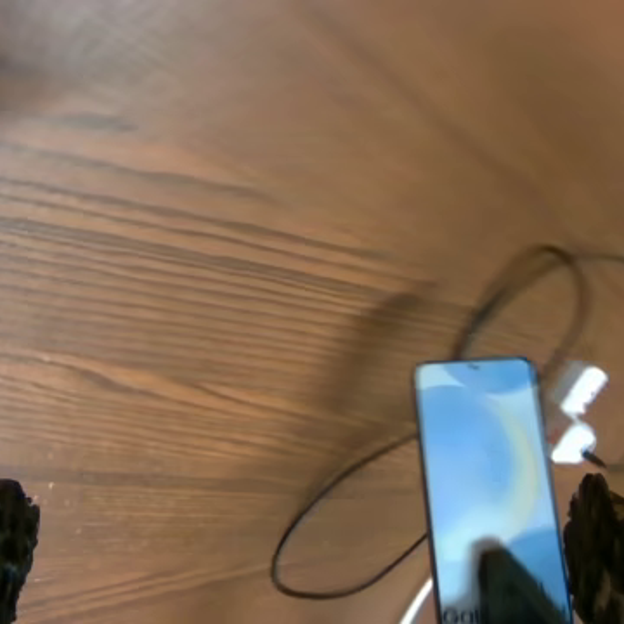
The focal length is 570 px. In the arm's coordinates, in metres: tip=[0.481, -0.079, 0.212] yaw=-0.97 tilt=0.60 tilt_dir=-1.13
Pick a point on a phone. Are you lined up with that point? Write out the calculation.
Phone: pixel (500, 571)
Going straight down, the gripper lands at: (32, 175)
Error right in the image ≈ 0.164 m
Error up in the image ≈ -0.207 m
Image right, in the arm's axes = (cos(yaw), sin(yaw)) = (cos(-0.97), sin(-0.97)) = (0.565, -0.825)
Image up, in the arm's axes = (-sin(yaw), cos(yaw)) = (0.825, 0.565)
Move = error right * image right + error up * image up = 0.164 * (0.565, -0.825) + (-0.207) * (0.825, 0.565) = (-0.078, -0.252) m
New position = tip + move = (0.481, -0.079) + (-0.078, -0.252) = (0.403, -0.331) m
Distance to move = sqrt((-0.078)^2 + (-0.252)^2) = 0.264 m
Lined up (within 0.02 m)? 0.264 >= 0.02, so no
